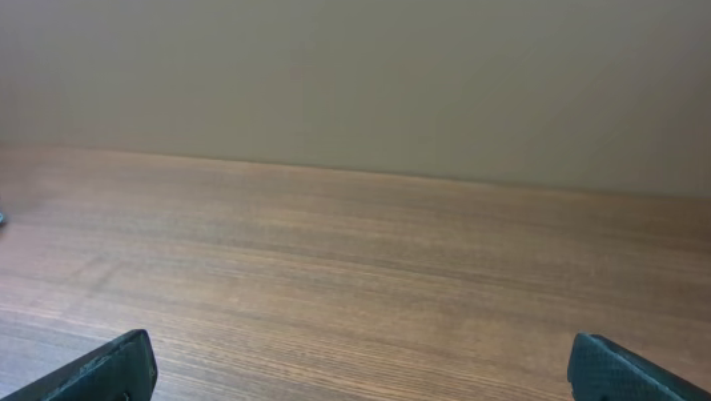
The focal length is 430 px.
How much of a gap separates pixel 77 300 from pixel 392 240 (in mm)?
310

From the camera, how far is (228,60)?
2.069 ft

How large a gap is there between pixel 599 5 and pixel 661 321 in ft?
1.13

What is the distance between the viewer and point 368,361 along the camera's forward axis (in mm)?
330

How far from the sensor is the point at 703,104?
49.0 centimetres

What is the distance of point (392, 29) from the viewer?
0.55m

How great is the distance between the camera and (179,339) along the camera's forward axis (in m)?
0.36

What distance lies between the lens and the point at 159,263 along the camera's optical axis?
18.00 inches

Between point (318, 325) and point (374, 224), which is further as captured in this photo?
point (374, 224)

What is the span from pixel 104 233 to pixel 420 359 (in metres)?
0.40

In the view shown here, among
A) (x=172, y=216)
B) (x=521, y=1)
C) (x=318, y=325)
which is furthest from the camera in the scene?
(x=172, y=216)

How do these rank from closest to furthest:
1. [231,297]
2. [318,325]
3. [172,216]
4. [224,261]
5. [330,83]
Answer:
[318,325]
[231,297]
[224,261]
[172,216]
[330,83]

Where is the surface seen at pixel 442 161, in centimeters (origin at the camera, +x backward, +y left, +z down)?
(-61.4, -12.5, -5.5)

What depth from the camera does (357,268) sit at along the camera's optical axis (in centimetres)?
43.7

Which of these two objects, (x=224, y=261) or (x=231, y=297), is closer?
(x=231, y=297)

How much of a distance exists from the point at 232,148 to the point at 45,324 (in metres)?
0.38

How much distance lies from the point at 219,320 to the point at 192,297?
0.147 feet

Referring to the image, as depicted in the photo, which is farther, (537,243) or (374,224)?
(374,224)

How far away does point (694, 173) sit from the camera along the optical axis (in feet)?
1.73

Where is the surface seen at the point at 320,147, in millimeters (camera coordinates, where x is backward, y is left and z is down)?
(-657, 53, -81)

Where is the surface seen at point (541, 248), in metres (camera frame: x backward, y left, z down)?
(-0.457, -0.200, 0.051)

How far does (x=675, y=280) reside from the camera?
399 millimetres

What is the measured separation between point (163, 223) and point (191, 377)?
0.850 ft
